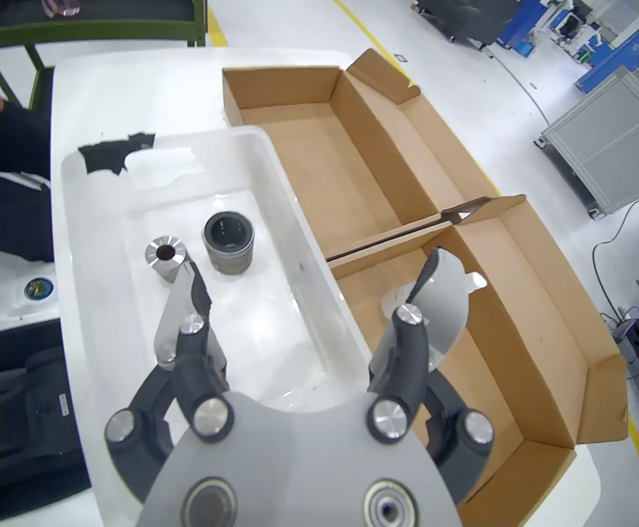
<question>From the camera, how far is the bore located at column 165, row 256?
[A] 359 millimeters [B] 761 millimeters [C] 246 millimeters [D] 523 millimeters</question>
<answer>C</answer>
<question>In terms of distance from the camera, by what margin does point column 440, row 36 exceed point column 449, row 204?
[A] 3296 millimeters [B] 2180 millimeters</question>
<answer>B</answer>
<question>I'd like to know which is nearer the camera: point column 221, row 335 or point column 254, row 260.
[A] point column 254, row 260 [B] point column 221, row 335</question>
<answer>B</answer>
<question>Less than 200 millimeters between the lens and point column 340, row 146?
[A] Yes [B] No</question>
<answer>B</answer>
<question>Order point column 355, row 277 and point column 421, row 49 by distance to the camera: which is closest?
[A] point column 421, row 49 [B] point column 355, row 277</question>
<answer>B</answer>
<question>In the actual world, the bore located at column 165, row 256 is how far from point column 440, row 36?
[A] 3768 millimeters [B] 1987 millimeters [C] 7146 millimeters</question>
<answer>A</answer>
